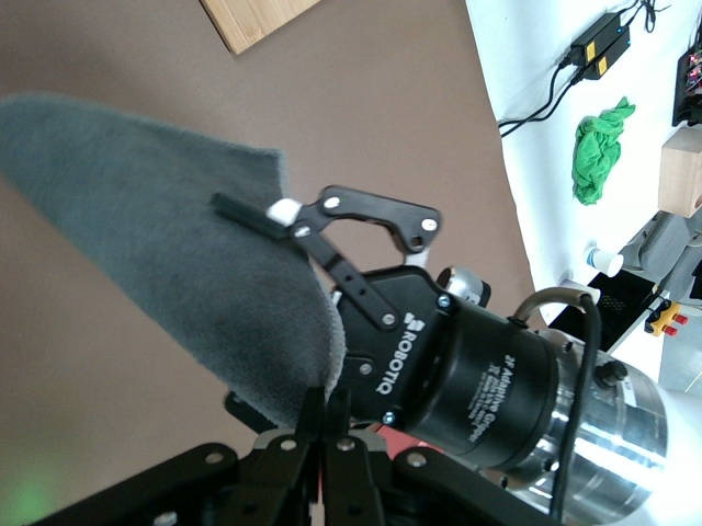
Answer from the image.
Measure how far point (x=301, y=461) and point (x=382, y=190) are from each other.
(A) 61.5 cm
(B) 36.6 cm
-> A
Judging by depth only, is point (x=480, y=223) nearer to the viewer than point (x=301, y=461)?
(A) No
(B) Yes
-> A
Depth difference? point (x=48, y=267) vs. point (x=357, y=196).
(A) 13.6 cm
(B) 26.9 cm
-> B
Depth reading at point (x=231, y=218)?
(A) 35.9 cm
(B) 20.0 cm
(C) 11.1 cm
(D) 64.4 cm
-> B
Compute the norm of the vector from point (x=357, y=196) to point (x=480, y=223).
(A) 116.4 cm
(B) 72.1 cm
-> B
I'd like to know how much farther point (x=382, y=190) is than point (x=23, y=416) from where the camera is.
(A) 12.6 cm
(B) 17.6 cm
-> B
Let me check the distance from point (x=231, y=218) to point (x=23, y=416).
(A) 52.0 cm
(B) 22.4 cm
(C) 34.1 cm
(D) 79.3 cm
-> A
